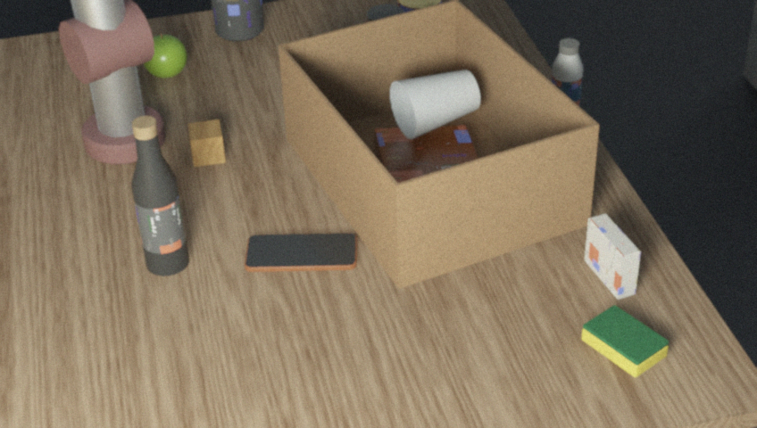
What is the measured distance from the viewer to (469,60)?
1961 millimetres

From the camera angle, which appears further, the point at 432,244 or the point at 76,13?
the point at 76,13

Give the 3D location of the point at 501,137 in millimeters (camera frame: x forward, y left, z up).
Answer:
(1935, -190, 118)

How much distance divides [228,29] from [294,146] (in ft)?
1.193

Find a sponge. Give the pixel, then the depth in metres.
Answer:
[625, 341], 1.536 metres

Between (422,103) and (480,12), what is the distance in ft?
1.642

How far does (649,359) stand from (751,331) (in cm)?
151.2

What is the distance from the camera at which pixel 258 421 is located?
4.866 ft

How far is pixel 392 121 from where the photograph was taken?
1.983 m

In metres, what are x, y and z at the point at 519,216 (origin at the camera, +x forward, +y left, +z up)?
(1.691, -0.192, -0.003)

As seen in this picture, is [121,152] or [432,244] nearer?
[432,244]

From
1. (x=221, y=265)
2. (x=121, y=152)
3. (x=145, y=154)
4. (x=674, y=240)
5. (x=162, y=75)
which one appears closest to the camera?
(x=145, y=154)

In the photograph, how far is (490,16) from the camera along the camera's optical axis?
7.390 ft

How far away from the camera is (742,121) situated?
11.902ft

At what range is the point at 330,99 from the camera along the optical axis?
194.4 cm

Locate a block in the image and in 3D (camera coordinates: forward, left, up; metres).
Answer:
(206,143), at (1.884, 0.259, 0.107)

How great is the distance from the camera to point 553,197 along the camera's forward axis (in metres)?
1.699

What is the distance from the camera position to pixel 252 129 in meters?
1.982

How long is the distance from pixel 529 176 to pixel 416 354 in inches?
11.35
